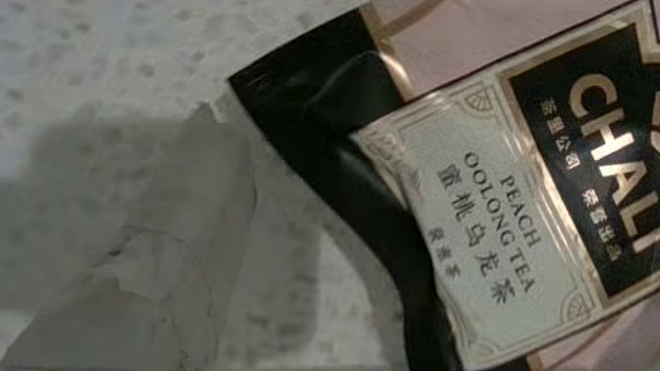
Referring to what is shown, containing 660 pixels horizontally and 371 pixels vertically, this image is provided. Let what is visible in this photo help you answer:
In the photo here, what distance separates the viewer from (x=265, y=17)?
0.438 feet

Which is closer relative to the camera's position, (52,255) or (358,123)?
(358,123)

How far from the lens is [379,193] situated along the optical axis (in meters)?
0.126

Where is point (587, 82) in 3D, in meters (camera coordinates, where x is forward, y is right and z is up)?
(0.122, 0.044, 0.017)

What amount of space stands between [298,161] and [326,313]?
0.099ft

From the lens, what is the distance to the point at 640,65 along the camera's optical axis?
121 millimetres

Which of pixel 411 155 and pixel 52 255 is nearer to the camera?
pixel 411 155

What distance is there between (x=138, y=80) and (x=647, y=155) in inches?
3.52

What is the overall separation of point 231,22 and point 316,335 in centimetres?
5.8

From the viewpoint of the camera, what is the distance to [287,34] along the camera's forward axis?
0.133m

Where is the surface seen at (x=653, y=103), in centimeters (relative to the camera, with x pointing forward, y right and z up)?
(12.2, 5.6, 1.4)

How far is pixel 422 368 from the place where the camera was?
0.134 meters

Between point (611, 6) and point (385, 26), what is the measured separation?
38 mm

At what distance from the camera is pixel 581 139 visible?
0.405 ft

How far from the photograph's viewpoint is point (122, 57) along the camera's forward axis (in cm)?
13.7

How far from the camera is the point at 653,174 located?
12.4 centimetres
